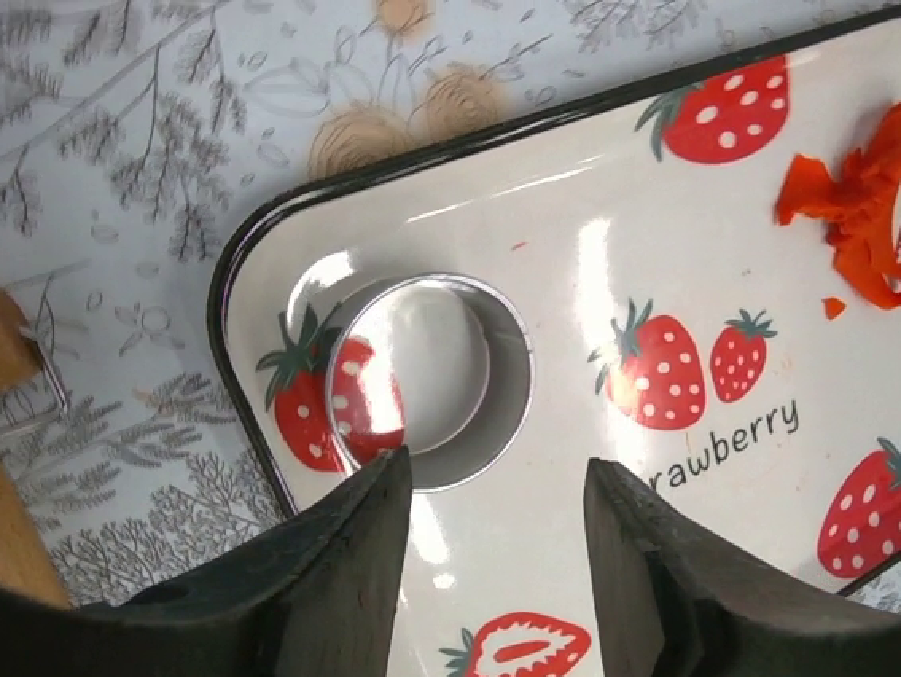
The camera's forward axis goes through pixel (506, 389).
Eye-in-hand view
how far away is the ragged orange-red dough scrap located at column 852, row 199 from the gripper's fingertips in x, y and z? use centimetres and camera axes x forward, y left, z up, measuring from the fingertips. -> (15.3, -15.6, 10.3)
